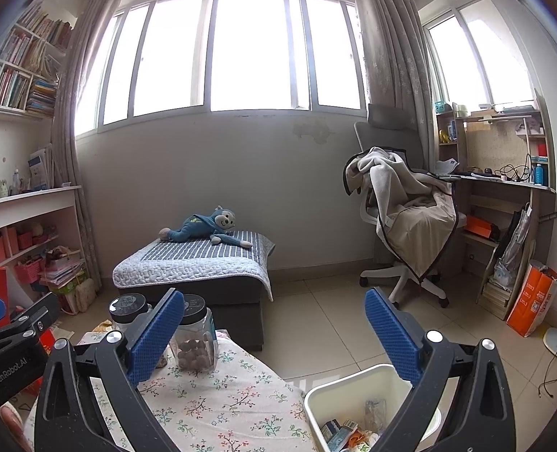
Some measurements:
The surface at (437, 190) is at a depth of 93.9 cm.
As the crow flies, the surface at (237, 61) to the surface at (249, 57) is 7.7 cm.
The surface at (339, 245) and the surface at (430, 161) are 84.0 cm apart.
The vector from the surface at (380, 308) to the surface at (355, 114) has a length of 144.8 cm.
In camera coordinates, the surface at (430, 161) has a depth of 115.9 cm.
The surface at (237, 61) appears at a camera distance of 109.4 cm.
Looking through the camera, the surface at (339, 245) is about 139.6 cm away.
